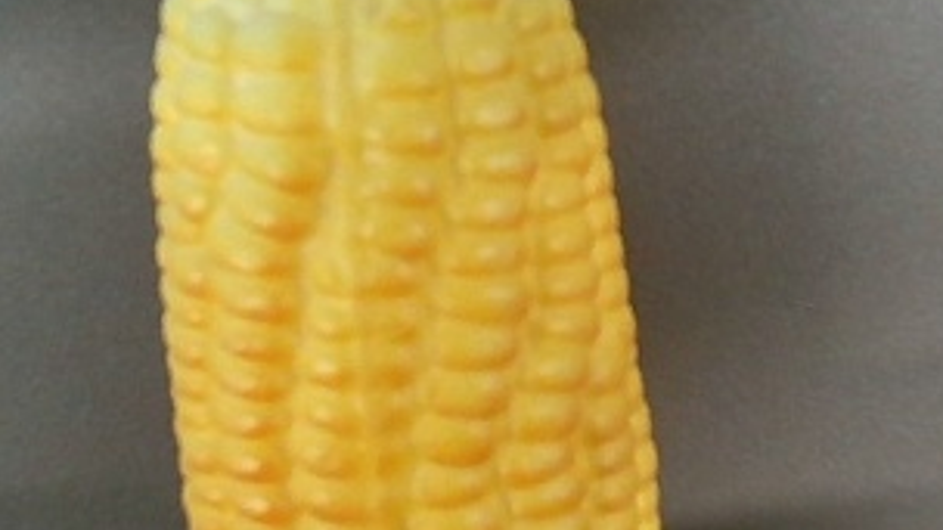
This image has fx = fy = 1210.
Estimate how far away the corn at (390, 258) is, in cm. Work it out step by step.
Actual size: about 4.1 cm
Endpoints: (162, 285), (618, 232)
Apparent size = sqrt((618 - 162)^2 + (285 - 232)^2) = 459 px
Distance = focal length * actual size / apparent size = 1210 * 4.1 / 459 = 10.8 cm
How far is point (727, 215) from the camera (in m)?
0.139
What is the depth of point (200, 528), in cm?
11.0
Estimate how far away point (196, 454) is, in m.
0.108
